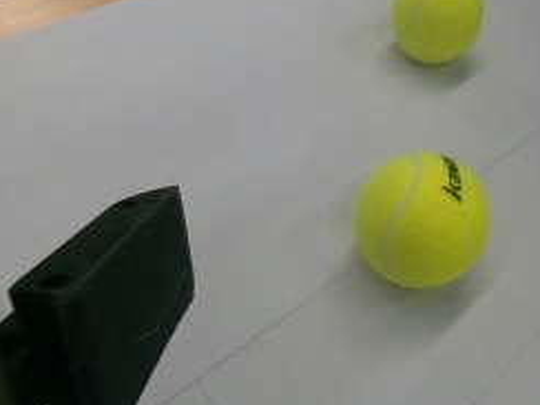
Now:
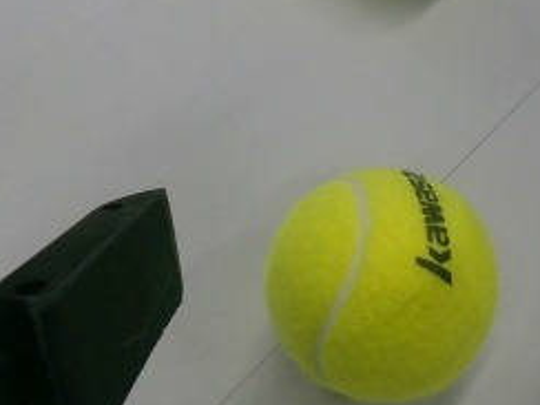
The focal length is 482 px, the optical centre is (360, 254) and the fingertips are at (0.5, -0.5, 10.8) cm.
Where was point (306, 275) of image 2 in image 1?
[385, 193]
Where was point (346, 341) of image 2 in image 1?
[402, 227]
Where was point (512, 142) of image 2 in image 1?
[510, 169]
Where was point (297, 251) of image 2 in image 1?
[378, 184]
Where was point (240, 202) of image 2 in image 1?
[330, 186]
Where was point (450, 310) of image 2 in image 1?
[460, 216]
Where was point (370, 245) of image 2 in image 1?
[419, 178]
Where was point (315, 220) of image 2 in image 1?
[389, 169]
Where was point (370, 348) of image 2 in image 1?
[415, 231]
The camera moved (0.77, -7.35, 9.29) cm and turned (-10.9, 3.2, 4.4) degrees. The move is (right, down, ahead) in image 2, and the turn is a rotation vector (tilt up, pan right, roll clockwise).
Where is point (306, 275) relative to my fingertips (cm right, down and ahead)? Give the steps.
In image 1: (385, 193)
Lens distortion: small
Corrected for the turn = (385, 193) rotated by (10.9, -3.2, -4.4) degrees = (350, 96)
Parallax in y = 96 - 275 = -179 px
Pixels from centre = 96 - 254 = -158 px
Depth = (focal length × move down - pixels from centre × move ahead) / parallax = (482 × (-7.35) - (-158) × 9.29) / (-179) = (-3542.7 - (-1467.82)) / (-179) = -2074.88 / (-179) = 11.6 cm
Right of the camera = (x - centre x) × depth / focal length = (306 - 360) × 11.6 / 482 = -1.3 cm
Down from the camera = (y - centre y) × depth / focal length = (275 - 254) × 11.6 / 482 = 0.5 cm
Offset = (right, down, depth) - fingertips = (-1.3, 0.5, 11.6) - (0.5, -0.5, 10.8) = (-1.8, 1.0, 0.8) cm
Between the fingers? maybe
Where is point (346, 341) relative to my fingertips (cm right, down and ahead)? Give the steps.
In image 1: (402, 227)
Lens distortion: small
Corrected for the turn = (402, 227) rotated by (10.9, -3.2, -4.4) degrees = (370, 131)
Parallax in y = 131 - 341 = -210 px
Pixels from centre = 131 - 254 = -123 px
Depth = (focal length × move down - pixels from centre × move ahead) / parallax = (482 × (-7.35) - (-123) × 9.29) / (-210) = (-3542.7 - (-1142.67)) / (-210) = -2400.03 / (-210) = 11.4 cm
Right of the camera = (x - centre x) × depth / focal length = (346 - 360) × 11.4 / 482 = -0.3 cm
Down from the camera = (y - centre y) × depth / focal length = (341 - 254) × 11.4 / 482 = 2.1 cm
Offset = (right, down, depth) - fingertips = (-0.3, 2.1, 11.4) - (0.5, -0.5, 10.8) = (-0.8, 2.6, 0.6) cm
Between the fingers? no
